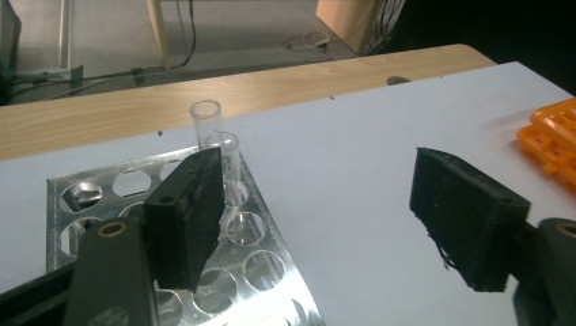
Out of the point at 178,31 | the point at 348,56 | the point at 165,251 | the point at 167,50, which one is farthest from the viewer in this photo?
the point at 348,56

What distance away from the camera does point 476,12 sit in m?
1.156

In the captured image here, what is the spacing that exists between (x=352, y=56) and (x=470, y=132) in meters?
1.622

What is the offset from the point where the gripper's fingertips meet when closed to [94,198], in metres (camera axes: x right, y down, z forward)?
(-0.108, 0.016, 0.037)

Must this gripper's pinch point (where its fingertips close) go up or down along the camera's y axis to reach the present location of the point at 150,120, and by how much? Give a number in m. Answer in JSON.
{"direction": "up", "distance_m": 0.049}

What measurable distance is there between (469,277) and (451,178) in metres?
0.027

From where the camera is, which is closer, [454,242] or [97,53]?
[454,242]

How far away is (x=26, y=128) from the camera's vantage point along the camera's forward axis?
0.289 meters

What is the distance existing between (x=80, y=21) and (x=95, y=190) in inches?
82.10

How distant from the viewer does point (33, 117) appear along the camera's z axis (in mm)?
300

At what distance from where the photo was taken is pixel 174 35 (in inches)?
66.19

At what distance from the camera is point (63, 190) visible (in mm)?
149

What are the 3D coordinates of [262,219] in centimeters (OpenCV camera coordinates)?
(-1.3, 3.0, 15.6)

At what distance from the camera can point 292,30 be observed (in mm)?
1972

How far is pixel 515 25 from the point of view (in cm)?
104.4

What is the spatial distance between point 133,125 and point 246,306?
258mm

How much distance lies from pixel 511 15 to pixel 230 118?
4.048 feet

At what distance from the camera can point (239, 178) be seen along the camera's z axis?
0.171 meters

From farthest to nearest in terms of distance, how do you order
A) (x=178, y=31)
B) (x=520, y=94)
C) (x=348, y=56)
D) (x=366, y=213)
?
(x=348, y=56)
(x=178, y=31)
(x=520, y=94)
(x=366, y=213)

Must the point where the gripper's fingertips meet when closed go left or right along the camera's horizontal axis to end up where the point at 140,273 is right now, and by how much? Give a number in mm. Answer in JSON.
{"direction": "left", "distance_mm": 36}

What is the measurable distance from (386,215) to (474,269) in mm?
191

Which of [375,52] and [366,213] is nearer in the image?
[366,213]

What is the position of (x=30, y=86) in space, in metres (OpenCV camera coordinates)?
(-1.112, -0.333, 1.265)

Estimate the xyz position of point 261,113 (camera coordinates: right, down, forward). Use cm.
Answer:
(-2.9, -5.5, 32.5)

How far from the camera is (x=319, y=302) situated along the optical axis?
0.203 metres

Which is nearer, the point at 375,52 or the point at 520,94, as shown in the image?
the point at 520,94

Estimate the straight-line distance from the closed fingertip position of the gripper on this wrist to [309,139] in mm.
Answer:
200
